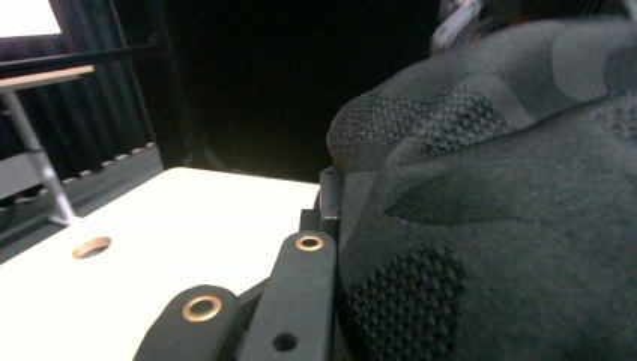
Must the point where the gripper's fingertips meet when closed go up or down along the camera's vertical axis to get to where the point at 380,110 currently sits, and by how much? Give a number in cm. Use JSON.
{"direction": "up", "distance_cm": 2.4}

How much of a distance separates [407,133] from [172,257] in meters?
0.411

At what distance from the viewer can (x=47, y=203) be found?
1.780m

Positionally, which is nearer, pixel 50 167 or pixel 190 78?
pixel 190 78

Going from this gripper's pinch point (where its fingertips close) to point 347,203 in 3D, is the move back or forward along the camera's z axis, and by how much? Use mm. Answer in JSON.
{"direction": "back", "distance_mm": 23}

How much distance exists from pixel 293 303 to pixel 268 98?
1056mm

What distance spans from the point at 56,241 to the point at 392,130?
55.4 centimetres

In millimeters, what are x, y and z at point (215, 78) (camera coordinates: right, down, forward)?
(-360, -358, 1151)

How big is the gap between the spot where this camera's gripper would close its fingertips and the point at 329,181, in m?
0.010

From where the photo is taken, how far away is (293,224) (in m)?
0.464

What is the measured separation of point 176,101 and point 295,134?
54.4 cm

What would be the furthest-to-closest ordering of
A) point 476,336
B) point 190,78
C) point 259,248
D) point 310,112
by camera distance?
point 190,78 > point 310,112 > point 259,248 > point 476,336

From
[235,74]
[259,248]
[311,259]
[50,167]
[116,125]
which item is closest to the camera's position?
[311,259]

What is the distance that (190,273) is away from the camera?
0.385m

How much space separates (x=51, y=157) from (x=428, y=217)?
7.618 feet

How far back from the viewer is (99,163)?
206.3 centimetres

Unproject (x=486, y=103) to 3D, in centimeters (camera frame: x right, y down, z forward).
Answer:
(3.2, -1.5, 6.1)

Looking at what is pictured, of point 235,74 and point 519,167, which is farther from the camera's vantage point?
point 235,74

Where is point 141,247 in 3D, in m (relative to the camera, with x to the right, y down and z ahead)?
(-0.236, 0.091, 0.436)

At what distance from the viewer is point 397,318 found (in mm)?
61

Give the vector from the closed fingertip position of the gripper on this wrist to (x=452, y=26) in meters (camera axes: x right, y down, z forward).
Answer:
(0.048, -0.073, 0.026)

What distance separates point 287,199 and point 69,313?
305mm

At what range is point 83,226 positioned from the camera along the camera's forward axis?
488mm

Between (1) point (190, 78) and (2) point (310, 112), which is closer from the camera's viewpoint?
(2) point (310, 112)

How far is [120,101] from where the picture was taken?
83.02 inches

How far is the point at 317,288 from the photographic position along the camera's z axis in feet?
0.225

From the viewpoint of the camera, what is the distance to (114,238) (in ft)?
1.495
